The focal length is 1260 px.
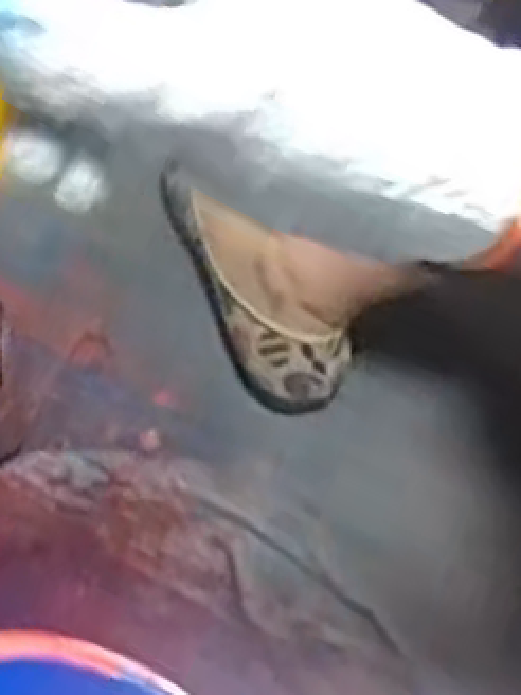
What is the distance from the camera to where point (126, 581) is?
2.389 ft

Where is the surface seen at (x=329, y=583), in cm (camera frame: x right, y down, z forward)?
(3.8, 13.3, 72.6)

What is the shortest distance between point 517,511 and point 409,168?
527 mm

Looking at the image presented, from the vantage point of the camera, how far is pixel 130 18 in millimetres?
267

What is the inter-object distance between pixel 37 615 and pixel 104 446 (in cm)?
10.9

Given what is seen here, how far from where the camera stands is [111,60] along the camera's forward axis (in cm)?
25.7

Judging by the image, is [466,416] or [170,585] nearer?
[170,585]

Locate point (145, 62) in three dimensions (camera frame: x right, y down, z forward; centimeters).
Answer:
(-2.4, -6.0, 26.2)

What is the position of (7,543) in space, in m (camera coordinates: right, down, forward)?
(-0.146, 0.113, 0.731)

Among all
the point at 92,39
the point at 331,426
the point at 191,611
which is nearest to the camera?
the point at 92,39

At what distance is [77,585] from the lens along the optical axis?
72.7 cm

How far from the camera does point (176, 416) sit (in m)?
0.792

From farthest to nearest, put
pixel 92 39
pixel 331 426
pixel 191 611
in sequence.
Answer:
pixel 331 426
pixel 191 611
pixel 92 39

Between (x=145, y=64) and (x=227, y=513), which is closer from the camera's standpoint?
(x=145, y=64)

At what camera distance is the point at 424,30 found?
290mm

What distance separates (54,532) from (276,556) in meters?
0.129

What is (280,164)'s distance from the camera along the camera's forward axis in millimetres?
272

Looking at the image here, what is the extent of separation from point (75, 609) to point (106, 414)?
0.125 m

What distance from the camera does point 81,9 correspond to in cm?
25.9

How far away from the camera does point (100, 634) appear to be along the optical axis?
0.716 m

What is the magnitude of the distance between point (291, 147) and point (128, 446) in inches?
20.47

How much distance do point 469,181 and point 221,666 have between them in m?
0.469
